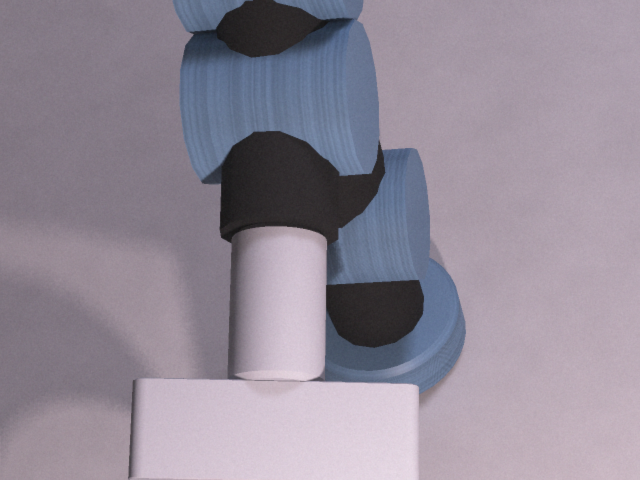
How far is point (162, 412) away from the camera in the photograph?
0.81 meters

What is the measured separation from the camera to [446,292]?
108.0cm

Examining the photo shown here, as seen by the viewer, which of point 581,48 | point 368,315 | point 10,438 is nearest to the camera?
point 368,315

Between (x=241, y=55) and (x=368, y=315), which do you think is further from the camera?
(x=368, y=315)

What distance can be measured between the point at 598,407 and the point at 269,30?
345 millimetres

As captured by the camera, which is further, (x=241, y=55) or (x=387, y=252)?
(x=387, y=252)

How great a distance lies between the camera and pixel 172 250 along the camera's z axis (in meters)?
1.20

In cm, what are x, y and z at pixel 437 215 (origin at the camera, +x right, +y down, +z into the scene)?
(8.0, -1.7, 116.7)

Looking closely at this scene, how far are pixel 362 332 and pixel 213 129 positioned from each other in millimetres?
247

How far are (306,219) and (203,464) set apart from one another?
128 mm

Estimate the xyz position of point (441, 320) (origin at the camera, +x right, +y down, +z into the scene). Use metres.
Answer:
(0.075, 0.050, 1.068)

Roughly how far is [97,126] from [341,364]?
33.5 centimetres

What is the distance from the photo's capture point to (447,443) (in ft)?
3.45

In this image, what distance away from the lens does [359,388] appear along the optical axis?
2.695 ft

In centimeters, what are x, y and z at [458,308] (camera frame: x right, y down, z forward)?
(8.7, 4.3, 107.5)

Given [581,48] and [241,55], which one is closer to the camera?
[241,55]

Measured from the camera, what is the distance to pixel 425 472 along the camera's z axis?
104.3cm

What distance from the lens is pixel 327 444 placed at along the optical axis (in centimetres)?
81.3

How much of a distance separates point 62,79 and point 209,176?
49.4cm

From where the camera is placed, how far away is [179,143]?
126.4 centimetres

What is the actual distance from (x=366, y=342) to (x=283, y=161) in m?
0.25

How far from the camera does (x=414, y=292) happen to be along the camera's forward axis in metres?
1.05

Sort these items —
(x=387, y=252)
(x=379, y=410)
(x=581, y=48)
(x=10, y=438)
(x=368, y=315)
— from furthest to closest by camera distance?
(x=581, y=48) → (x=10, y=438) → (x=368, y=315) → (x=387, y=252) → (x=379, y=410)
